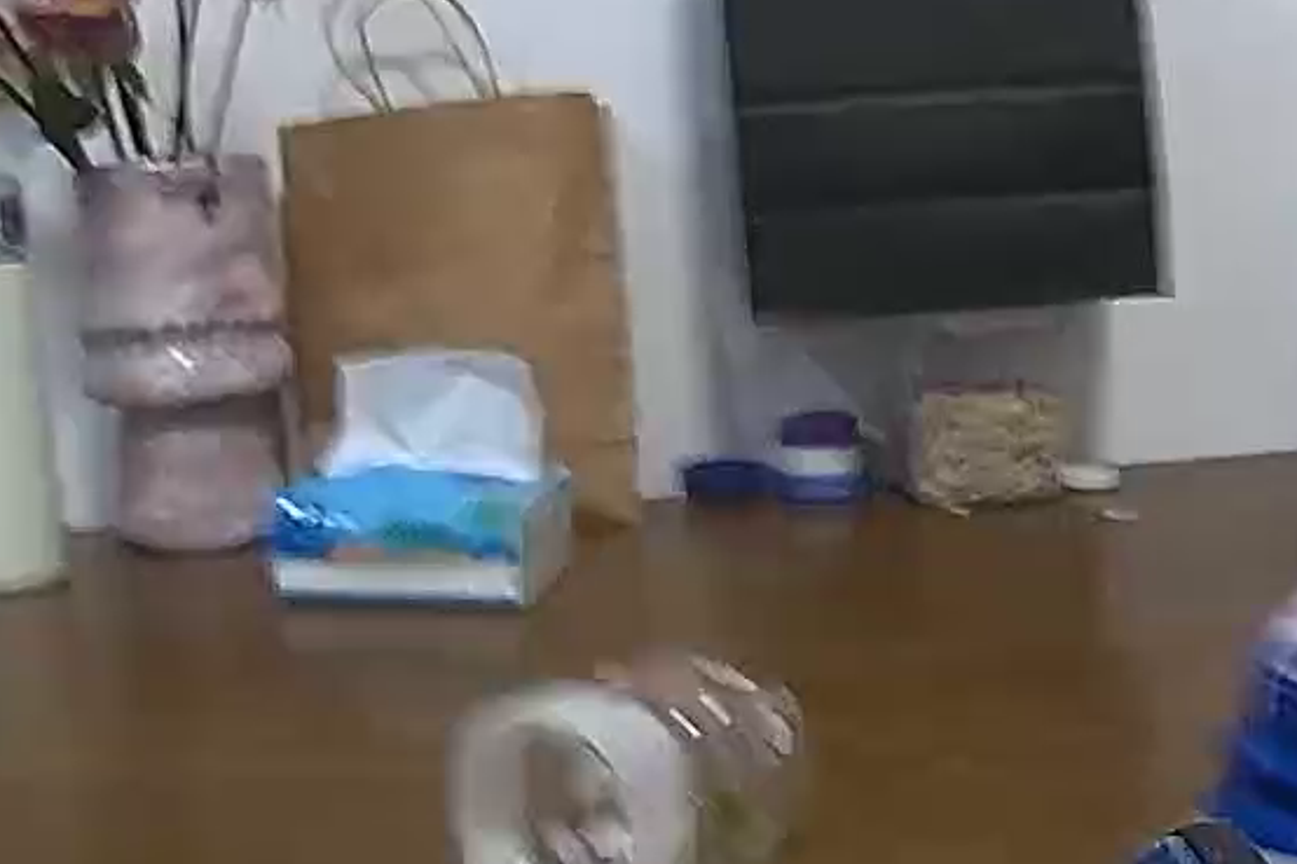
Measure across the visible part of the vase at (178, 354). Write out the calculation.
Actual size ~ 12.8 cm
Edges: (82, 356), (288, 353)
Size in pixels = sqrt((288 - 82)**2 + (356 - 353)**2) = 206 px
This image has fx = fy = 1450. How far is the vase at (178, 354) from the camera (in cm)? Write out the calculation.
Distance = focal length * actual size / size in pixels = 1450 * 12.8 / 206 = 90.1 cm
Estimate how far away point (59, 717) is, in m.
0.583
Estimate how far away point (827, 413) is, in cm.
94.4
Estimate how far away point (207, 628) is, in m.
0.716
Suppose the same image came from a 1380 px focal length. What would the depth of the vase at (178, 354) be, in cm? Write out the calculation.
Distance = focal length * actual size / size in pixels = 1380 * 12.8 / 206 = 85.7 cm
